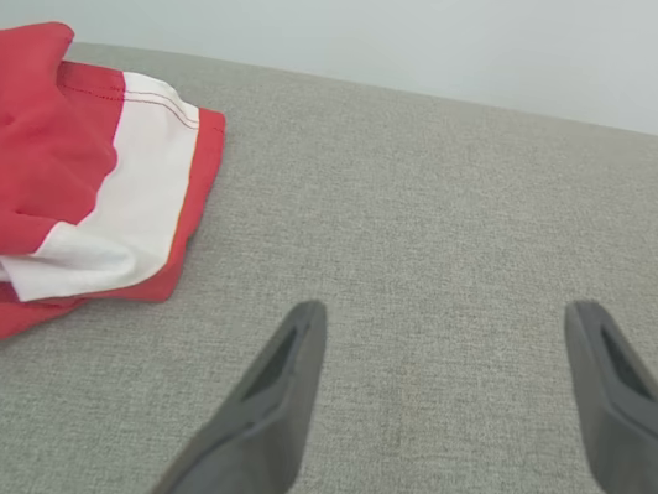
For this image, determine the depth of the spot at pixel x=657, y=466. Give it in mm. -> 66 mm
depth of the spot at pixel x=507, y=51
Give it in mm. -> 583 mm
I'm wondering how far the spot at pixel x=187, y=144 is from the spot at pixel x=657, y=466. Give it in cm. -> 29.3 cm
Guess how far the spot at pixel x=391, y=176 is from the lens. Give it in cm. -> 33.3 cm
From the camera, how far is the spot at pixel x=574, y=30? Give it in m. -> 0.561 m
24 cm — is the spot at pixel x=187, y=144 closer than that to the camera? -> No
